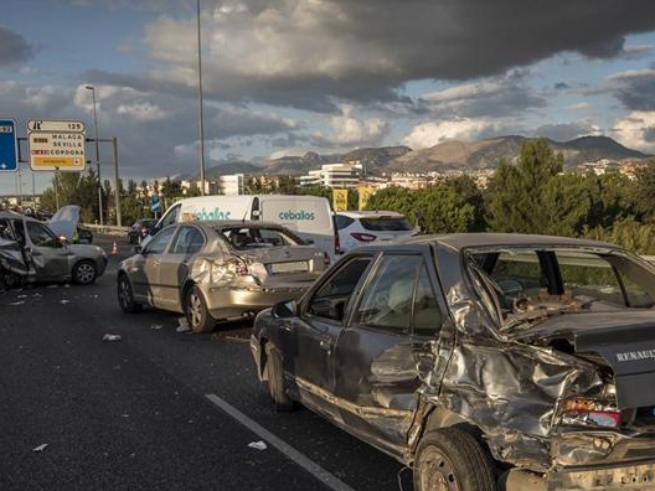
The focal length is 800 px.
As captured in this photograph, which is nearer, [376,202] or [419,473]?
[419,473]

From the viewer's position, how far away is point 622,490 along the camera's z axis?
11.1 feet

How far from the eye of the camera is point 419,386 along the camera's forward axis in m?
4.32

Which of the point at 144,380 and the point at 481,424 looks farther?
the point at 144,380

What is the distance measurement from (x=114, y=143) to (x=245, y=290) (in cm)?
4374

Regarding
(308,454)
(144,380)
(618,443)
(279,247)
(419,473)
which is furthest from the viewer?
(279,247)

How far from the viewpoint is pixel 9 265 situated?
62.7 feet

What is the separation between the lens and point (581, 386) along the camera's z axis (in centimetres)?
340

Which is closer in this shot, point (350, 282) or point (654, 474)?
point (654, 474)

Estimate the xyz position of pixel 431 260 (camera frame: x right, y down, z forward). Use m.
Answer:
(0.59, 0.10, 4.56)

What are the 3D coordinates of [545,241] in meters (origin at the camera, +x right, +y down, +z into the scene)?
(1.34, -0.01, 4.95)

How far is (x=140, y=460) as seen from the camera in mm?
5458

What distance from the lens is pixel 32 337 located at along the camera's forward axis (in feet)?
37.0

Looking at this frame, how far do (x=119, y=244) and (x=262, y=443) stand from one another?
43085mm

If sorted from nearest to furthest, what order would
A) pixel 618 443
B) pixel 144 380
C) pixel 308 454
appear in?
pixel 618 443
pixel 308 454
pixel 144 380

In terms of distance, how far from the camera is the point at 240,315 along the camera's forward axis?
10.9 meters

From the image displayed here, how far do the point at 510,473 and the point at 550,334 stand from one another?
0.71m

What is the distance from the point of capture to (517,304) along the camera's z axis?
422 cm

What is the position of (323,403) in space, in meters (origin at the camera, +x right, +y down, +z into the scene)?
(-0.03, 1.11, 5.48)

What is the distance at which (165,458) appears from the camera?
18.1 ft

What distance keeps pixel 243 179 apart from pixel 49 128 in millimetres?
12048

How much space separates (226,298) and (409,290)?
6.39 metres

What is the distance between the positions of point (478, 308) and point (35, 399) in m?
4.98
